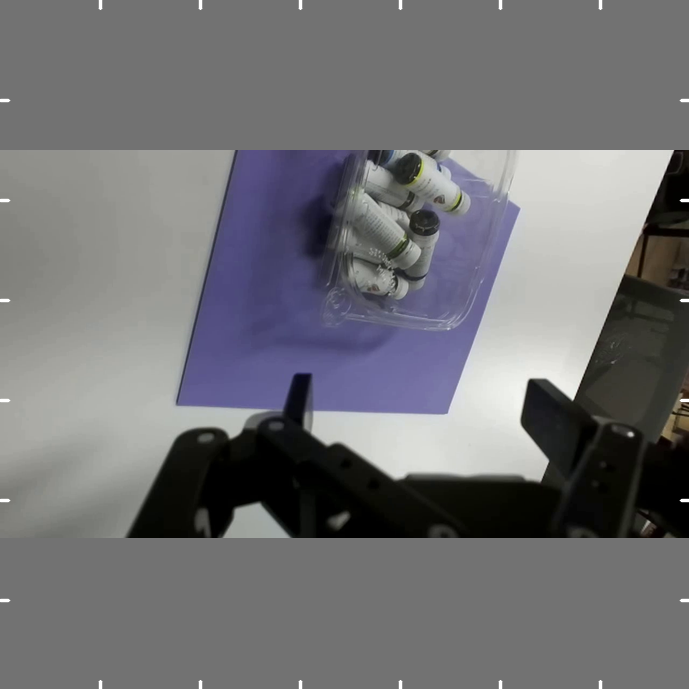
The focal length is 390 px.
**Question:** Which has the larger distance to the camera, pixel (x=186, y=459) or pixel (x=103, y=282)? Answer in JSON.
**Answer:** {"answer": "pixel (x=103, y=282)"}

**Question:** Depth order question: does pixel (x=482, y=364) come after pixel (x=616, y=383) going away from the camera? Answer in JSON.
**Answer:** {"answer": false}

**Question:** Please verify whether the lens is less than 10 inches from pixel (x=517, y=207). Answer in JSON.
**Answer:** {"answer": false}

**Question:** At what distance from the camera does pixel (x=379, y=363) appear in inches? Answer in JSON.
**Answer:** {"answer_in": 15.9}

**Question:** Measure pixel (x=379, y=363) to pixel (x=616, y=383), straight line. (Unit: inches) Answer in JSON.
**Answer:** {"answer_in": 27.0}

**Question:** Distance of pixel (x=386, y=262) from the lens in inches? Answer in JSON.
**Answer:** {"answer_in": 13.4}

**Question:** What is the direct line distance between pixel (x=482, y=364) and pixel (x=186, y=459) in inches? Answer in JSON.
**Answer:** {"answer_in": 18.5}

